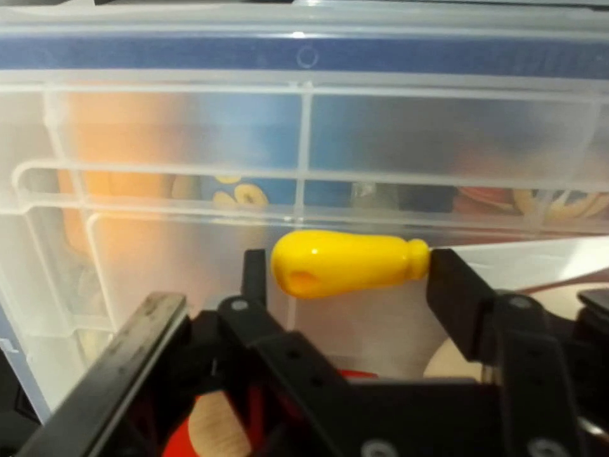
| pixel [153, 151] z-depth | 0.156 m |
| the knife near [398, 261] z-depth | 0.163 m |
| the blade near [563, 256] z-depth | 0.175 m |
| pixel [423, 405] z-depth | 0.089 m |
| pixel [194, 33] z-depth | 0.139 m |
